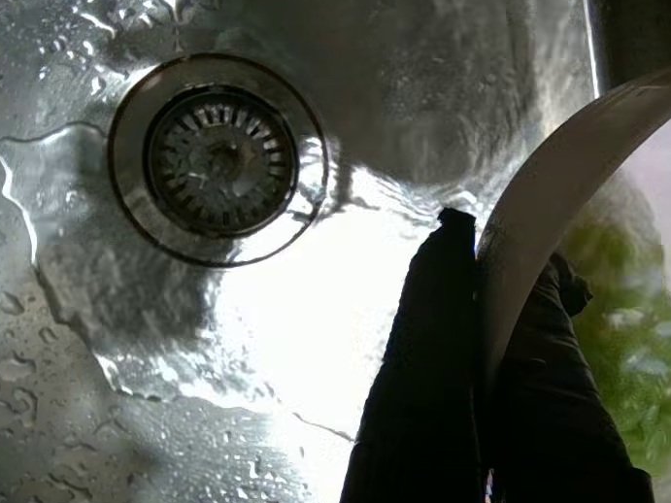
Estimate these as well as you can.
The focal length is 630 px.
How far away from the viewer does pixel (x=493, y=10) sit? Give it in cm.
From the look of it, pixel (x=493, y=10) is 36.3 cm from the camera.

what is distance of pixel (x=386, y=13) to the camera
Give it in cm.
Pixel (x=386, y=13) appears at a camera distance of 35.8 cm.

What's the camera's distance to pixel (x=289, y=147)? Give it in cm.
From where the picture was taken, pixel (x=289, y=147) is about 37.2 cm away.

I need to know if pixel (x=21, y=221) is closer than 80 cm to the camera. True or false?
True

Pixel (x=357, y=346): more than 20 cm from the lens or not? True or false?
True

Tell me the distance from the camera to pixel (x=195, y=340). Give it in cm.
From the viewpoint of this photo, pixel (x=195, y=340) is 39.1 cm away.

Could you estimate how far pixel (x=29, y=483) is from the camera? Give it in cm.
The distance from the camera to pixel (x=29, y=483) is 39.6 cm.

